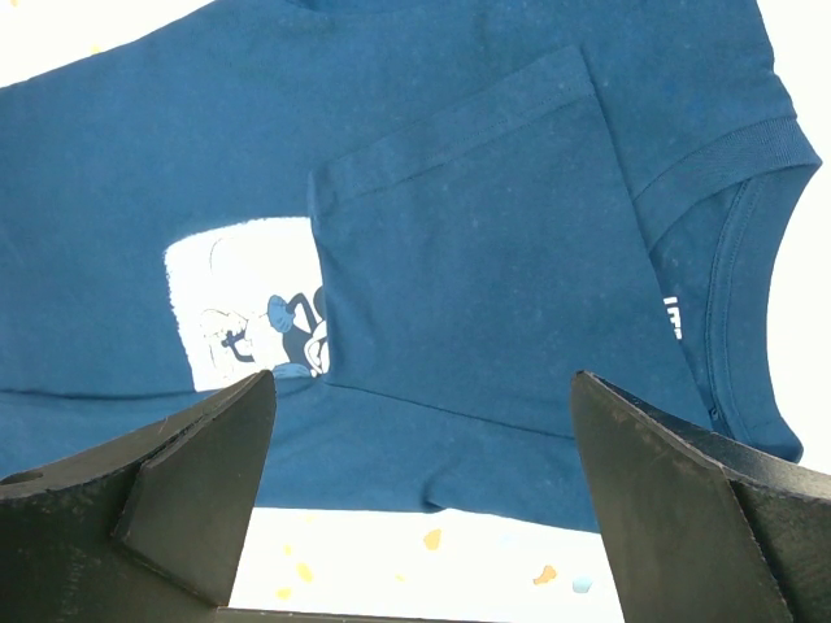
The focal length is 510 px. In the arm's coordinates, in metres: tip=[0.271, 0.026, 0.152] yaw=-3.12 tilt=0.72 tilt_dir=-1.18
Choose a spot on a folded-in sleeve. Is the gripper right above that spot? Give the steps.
Folded-in sleeve: at (455, 234)
Spot straight below the gripper: (501, 300)
Error right in the image ≈ -0.026 m
Error up in the image ≈ 0.036 m
Image right, in the arm's axes = (cos(yaw), sin(yaw)) = (cos(-3.12), sin(-3.12)) = (-1.000, -0.022)
Image up, in the arm's axes = (-sin(yaw), cos(yaw)) = (0.022, -1.000)
Move = error right × image right + error up × image up = -0.026 × (-1.000, -0.022) + 0.036 × (0.022, -1.000) = (0.027, -0.035) m
Target = tip + move = (0.271, 0.026) + (0.027, -0.035) = (0.298, -0.009) m
Length of the move = √(0.027² + (-0.035)²) = 0.044 m
Lined up (within 0.02 m)? 0.044 ≥ 0.02, so no
